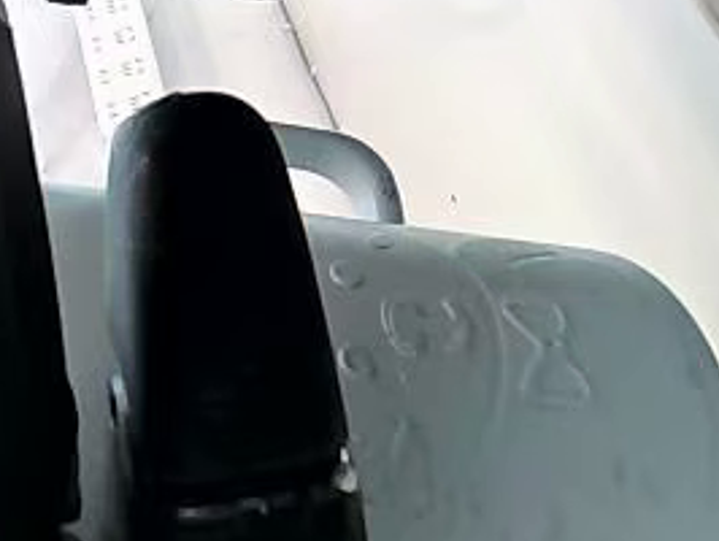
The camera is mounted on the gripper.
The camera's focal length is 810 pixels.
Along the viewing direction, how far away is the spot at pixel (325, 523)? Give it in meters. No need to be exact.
0.07 m
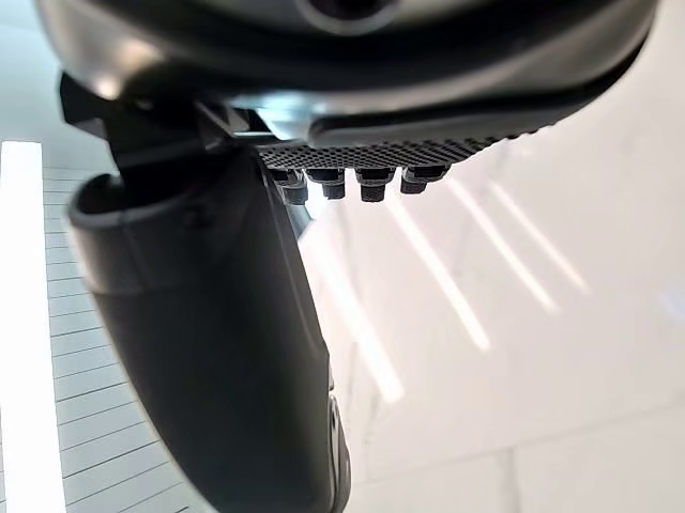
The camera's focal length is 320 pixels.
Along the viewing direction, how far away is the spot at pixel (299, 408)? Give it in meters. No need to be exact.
0.07 m
